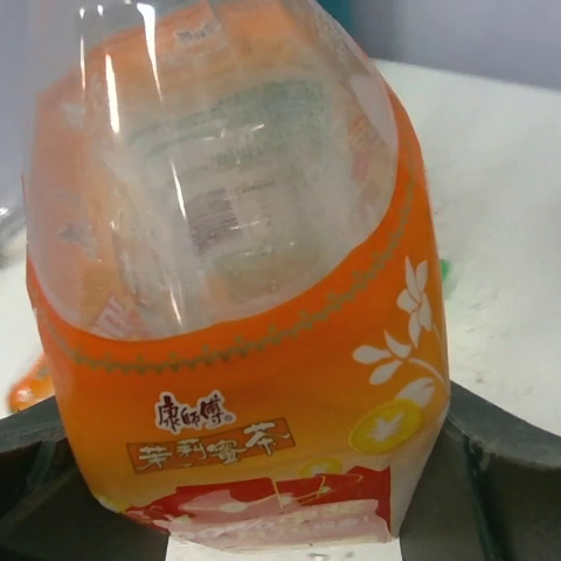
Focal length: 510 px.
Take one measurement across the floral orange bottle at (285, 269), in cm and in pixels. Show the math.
True size ≈ 5.9 cm
Opposite edges: (28, 279), (439, 264)
Apparent size = sqrt((439 - 28)^2 + (279 - 264)^2) = 411 px
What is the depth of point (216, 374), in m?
0.061
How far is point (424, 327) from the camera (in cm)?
7.1
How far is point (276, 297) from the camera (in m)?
0.062
